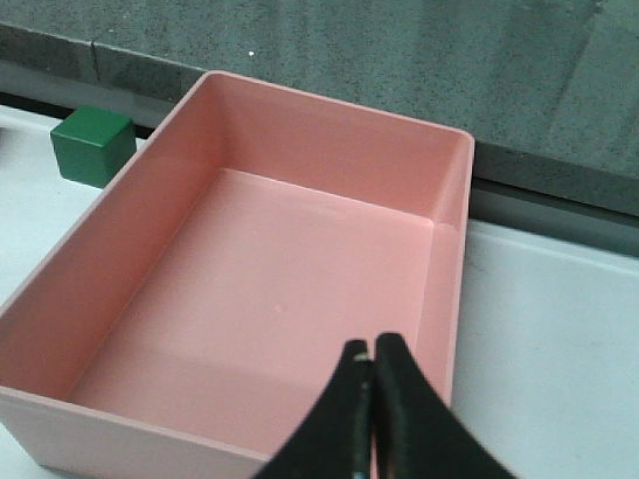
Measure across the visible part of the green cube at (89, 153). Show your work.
Actual span ≈ 6.8 cm
Edges: (82, 182), (101, 109)
Apparent span = sqrt((101 - 82)^2 + (182 - 109)^2) = 75 px
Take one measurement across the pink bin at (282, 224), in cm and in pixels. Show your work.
Actual span ≈ 23.9 cm
Edges: (54, 249), (454, 348)
Apparent span = sqrt((454 - 54)^2 + (348 - 249)^2) = 412 px
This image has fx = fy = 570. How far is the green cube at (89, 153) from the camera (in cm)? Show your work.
Depth = focal length * actual span / apparent span = 570 * 6.8 / 75 = 51.7 cm
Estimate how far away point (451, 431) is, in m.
0.079
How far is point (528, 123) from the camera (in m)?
0.542
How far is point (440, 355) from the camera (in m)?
0.348
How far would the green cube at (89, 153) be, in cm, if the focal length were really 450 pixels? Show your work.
Depth = focal length * actual span / apparent span = 450 * 6.8 / 75 = 40.8 cm
